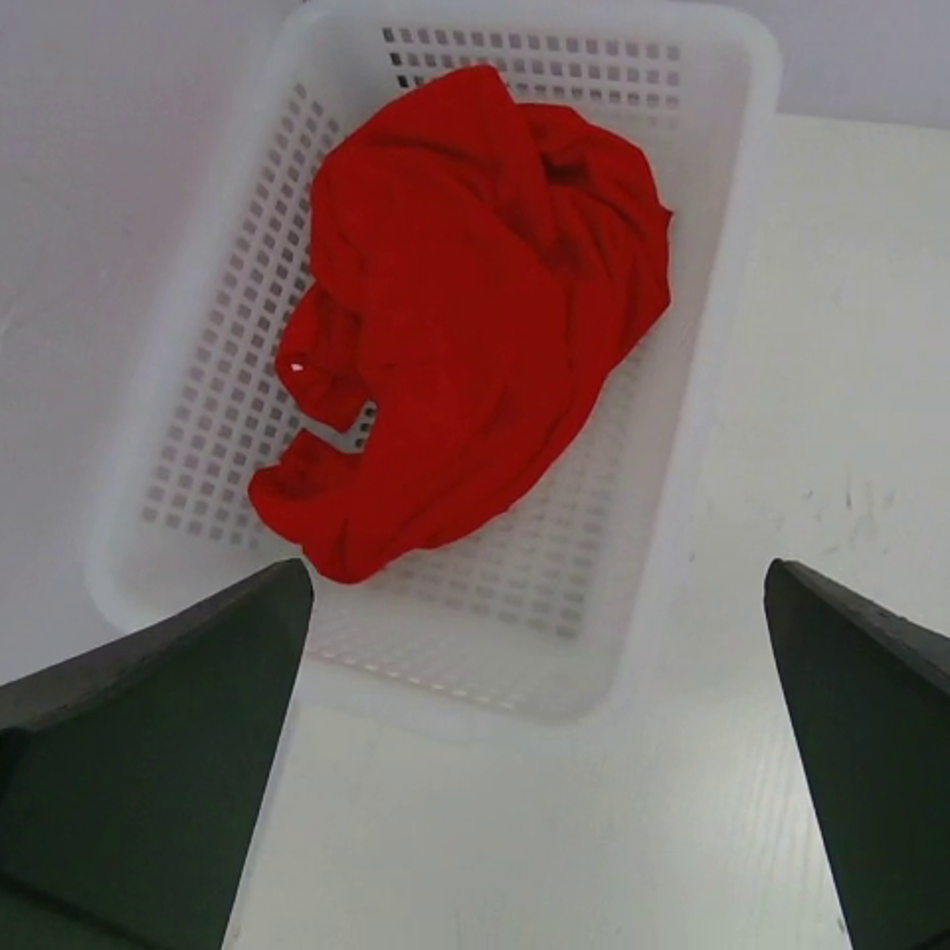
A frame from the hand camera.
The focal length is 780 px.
The span of the bright red t-shirt from edge to edge is 0.181m.
The longest side of the bright red t-shirt is approximately 0.273m.
